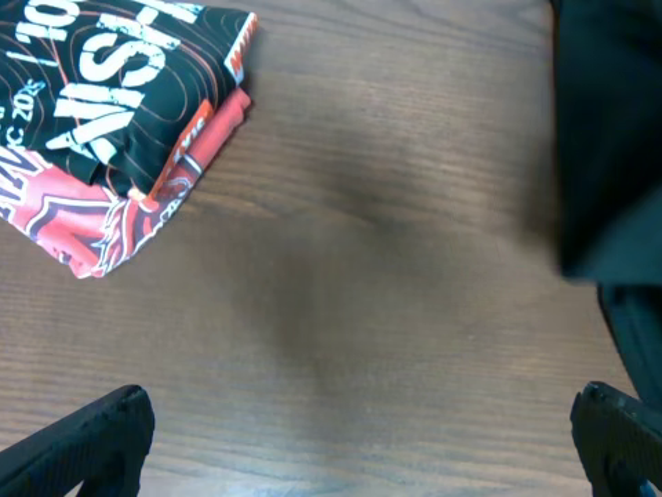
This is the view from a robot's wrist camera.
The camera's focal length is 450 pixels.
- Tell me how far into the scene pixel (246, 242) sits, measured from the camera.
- It's about 34 cm away.
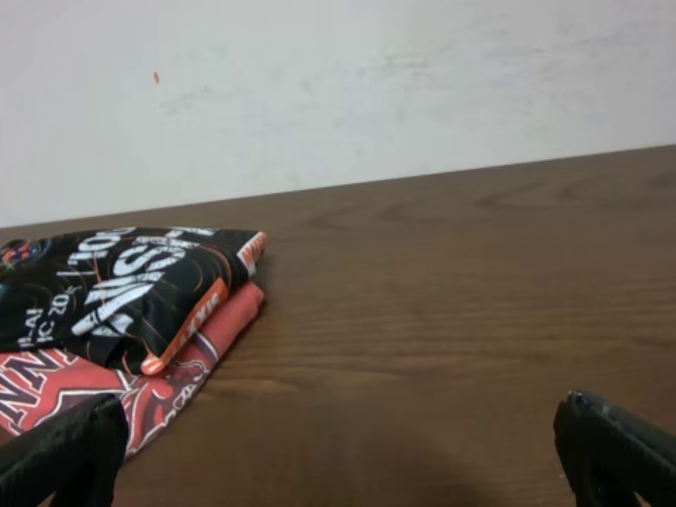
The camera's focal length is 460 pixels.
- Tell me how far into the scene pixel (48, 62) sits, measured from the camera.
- It's about 54 cm away.
